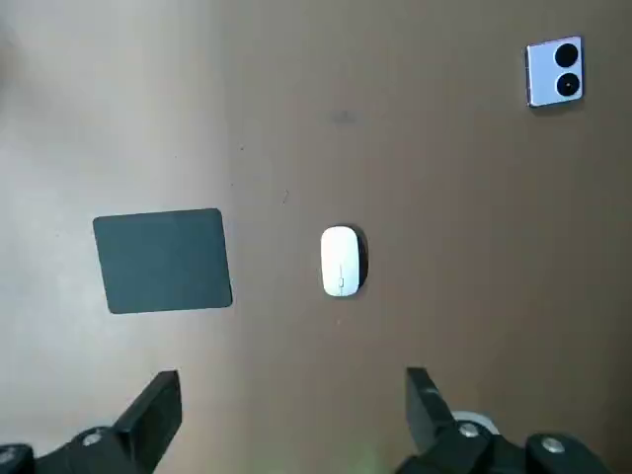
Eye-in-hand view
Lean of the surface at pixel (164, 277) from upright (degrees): 90°
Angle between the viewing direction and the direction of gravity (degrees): 11°
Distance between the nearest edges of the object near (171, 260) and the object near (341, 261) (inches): 6 inches
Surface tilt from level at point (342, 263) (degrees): 4°
